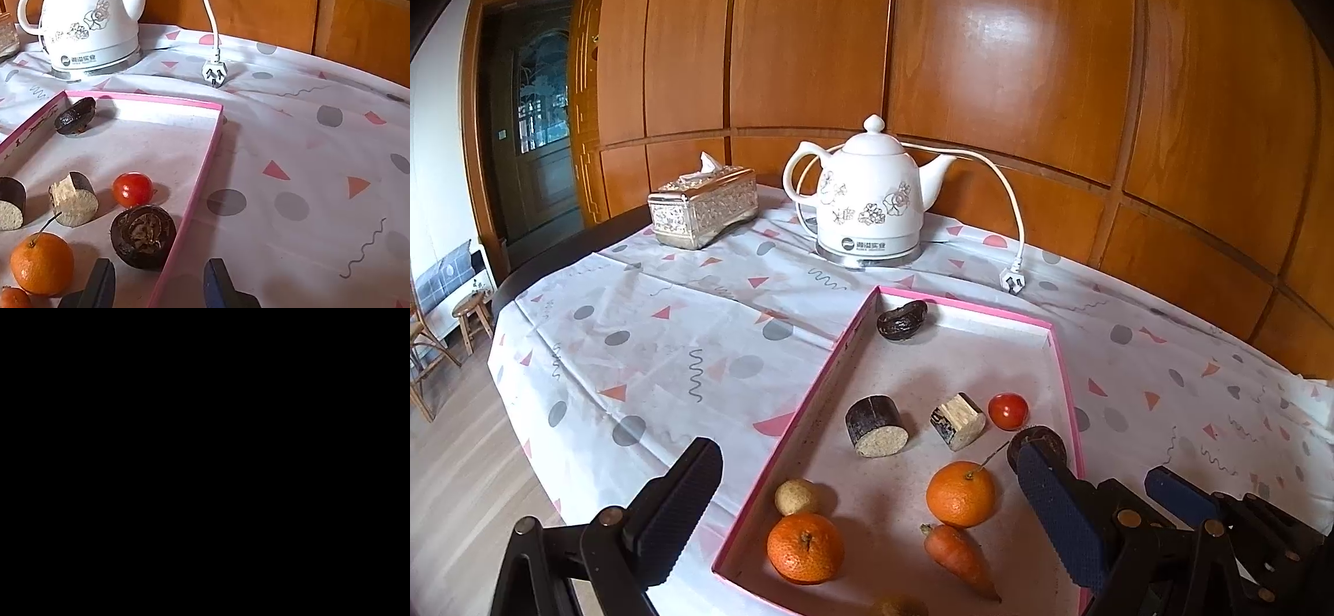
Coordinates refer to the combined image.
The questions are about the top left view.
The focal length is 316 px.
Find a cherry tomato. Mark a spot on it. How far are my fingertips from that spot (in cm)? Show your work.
Where the fingertips would meet: pixel (161, 269), depth: about 12.9 cm
Cherry tomato: pixel (132, 189), depth: about 22.8 cm
Forward = object depth - fingertip depth = 22.8 - 12.9 = 9.9 cm
Right of the fingertips: about -2.0 cm
Down from the fingertips: about -3.2 cm
Straight-line distance = sqrt(forward^2 + right^2 + down^2) = sqrt(9.9^2 + (-2.0)^2 + (-3.2)^2) = 10.6 cm
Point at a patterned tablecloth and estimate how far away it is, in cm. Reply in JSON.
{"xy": [371, 184], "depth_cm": 25.3}
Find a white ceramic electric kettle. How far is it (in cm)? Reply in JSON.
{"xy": [89, 23], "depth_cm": 38.8}
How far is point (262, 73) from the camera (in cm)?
41.9
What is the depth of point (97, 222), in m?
0.230
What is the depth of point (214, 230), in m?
0.221
